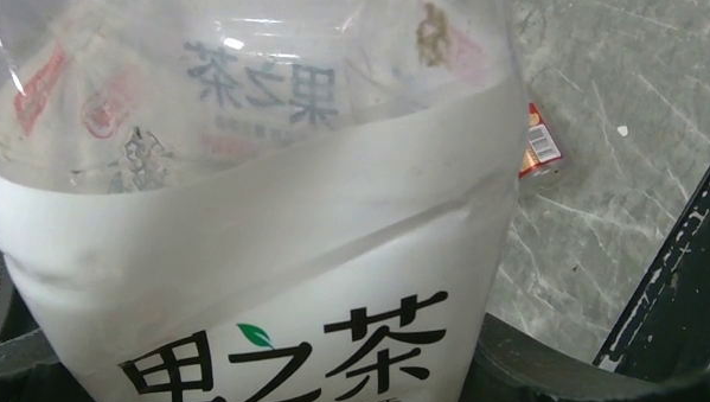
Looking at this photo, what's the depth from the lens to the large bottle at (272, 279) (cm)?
approximately 6.4 cm

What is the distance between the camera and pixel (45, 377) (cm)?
approximately 6.7 cm

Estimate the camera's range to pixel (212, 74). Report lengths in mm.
approximately 66 mm

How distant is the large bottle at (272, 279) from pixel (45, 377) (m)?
approximately 0.035 m

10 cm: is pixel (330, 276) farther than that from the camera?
no

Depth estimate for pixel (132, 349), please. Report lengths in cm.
approximately 6.6 cm

